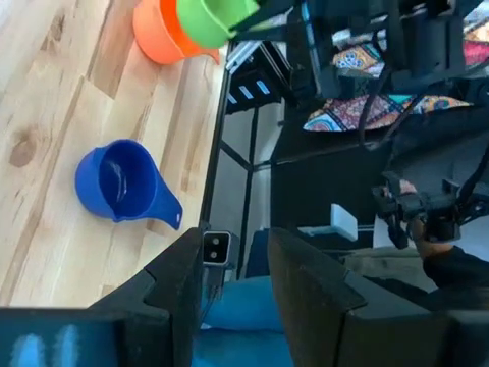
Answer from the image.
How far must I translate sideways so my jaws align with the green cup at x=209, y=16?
Left: 0.012 meters.
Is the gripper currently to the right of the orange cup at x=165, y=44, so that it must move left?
Yes.
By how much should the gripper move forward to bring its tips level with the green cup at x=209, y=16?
0.274 meters.
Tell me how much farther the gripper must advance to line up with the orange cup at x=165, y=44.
0.313 meters.
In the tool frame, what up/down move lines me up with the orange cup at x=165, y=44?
Up: 0.080 meters.
